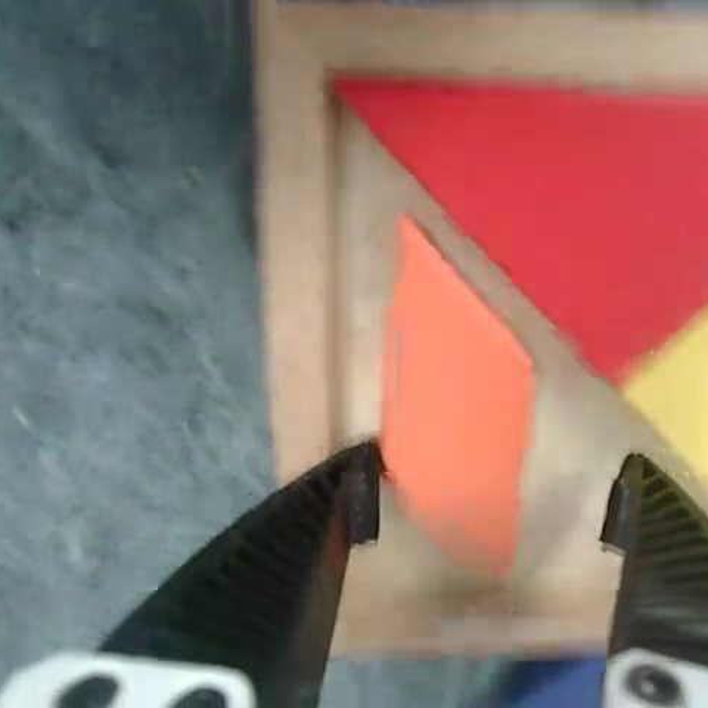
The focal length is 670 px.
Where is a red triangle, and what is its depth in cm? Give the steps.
Location: (618, 205)
Edges: (601, 371), (613, 94)
Span in the image = sqrt((613 - 601)^2 + (371 - 94)^2) = 277 px
Real span: about 4.7 cm
Depth = focal length * real span / span in the image = 670 * 4.7 / 277 = 11.4 cm
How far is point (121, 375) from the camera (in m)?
0.120
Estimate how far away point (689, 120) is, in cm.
10.6
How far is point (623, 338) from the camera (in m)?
0.119
